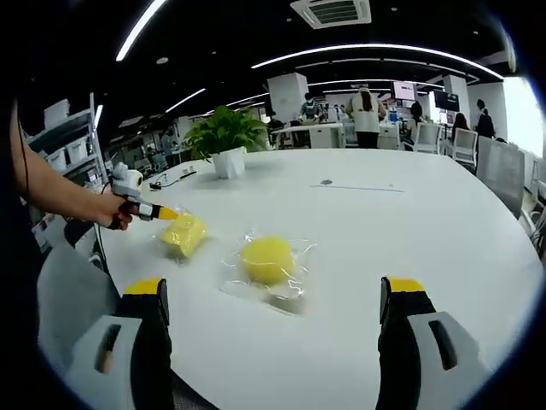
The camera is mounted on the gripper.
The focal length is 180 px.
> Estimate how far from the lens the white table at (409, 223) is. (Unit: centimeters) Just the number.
30.0
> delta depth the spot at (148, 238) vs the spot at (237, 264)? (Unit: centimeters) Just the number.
12.4
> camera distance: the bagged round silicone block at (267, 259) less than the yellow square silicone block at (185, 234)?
yes
